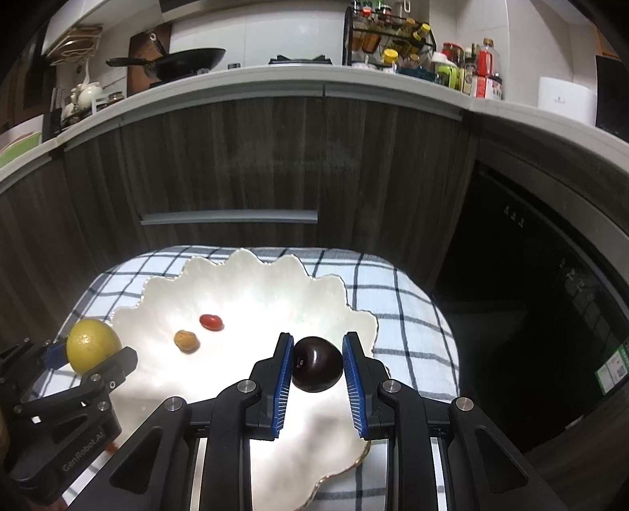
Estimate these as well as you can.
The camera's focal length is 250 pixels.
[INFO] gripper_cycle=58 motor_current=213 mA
How do the point at (508,241) and the dark plum near (317,368) compare, which is closer to the camera?
The dark plum near (317,368) sits closer.
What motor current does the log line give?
The log line gives a motor current of 213 mA.
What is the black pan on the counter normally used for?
It is normally used for frying or cooking food on a stove.
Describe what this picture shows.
A gripper holds a dark, round, shiny object over a white scalloped dish on a checked cloth, with kitchen cabinets and a counter behind it.
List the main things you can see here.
Gripper, dark round object, white dish, checked cloth, pan, bottles, cabinets
